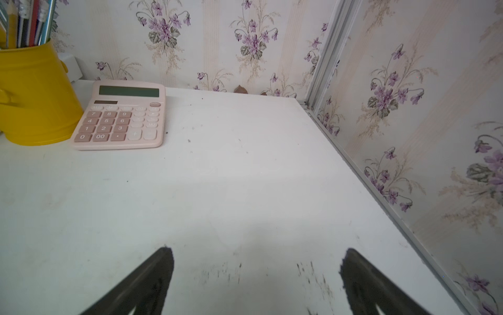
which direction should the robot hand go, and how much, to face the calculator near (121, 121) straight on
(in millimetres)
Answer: 219 millimetres to the left, then 6 millimetres up
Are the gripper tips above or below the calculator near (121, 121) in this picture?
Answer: below
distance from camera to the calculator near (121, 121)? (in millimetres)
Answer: 289 millimetres
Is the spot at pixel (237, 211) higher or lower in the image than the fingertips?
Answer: higher
